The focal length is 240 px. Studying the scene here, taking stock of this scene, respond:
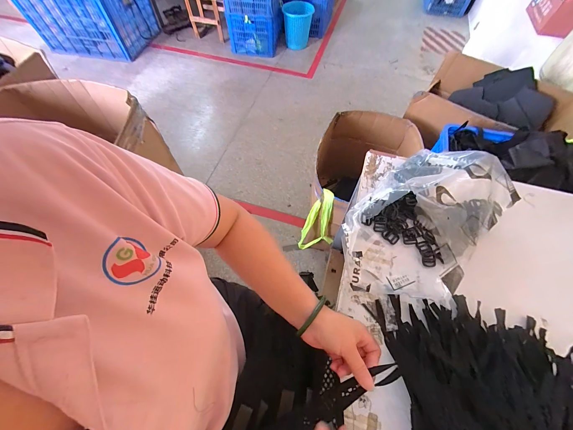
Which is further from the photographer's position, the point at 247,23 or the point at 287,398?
the point at 247,23

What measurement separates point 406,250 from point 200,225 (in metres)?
0.42

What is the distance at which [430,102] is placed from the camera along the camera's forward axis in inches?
39.62

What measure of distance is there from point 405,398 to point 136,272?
1.430ft

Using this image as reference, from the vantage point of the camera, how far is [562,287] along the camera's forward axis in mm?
483

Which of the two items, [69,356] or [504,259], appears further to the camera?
[504,259]

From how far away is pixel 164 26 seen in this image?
208.4cm

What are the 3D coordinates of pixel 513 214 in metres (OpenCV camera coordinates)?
(0.522, 0.000, 0.553)

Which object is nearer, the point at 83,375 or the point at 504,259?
the point at 83,375

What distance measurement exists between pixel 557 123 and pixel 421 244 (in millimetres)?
1101

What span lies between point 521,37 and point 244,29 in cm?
185.8

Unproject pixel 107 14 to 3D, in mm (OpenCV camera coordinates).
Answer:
(-1287, -1441, 1729)

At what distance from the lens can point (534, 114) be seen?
1.07 m

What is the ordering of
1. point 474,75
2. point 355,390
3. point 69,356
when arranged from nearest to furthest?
1. point 69,356
2. point 355,390
3. point 474,75

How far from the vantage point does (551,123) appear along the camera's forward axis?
1043 millimetres

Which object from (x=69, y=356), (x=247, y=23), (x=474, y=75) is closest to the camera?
(x=69, y=356)

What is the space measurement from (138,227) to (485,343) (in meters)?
0.53

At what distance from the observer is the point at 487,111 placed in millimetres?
1182

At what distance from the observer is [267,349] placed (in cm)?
42.2

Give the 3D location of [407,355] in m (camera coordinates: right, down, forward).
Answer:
(0.199, 0.231, 0.395)

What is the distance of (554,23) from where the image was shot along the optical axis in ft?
3.64

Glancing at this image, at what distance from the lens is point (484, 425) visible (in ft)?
1.03

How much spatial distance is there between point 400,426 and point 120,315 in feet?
1.41
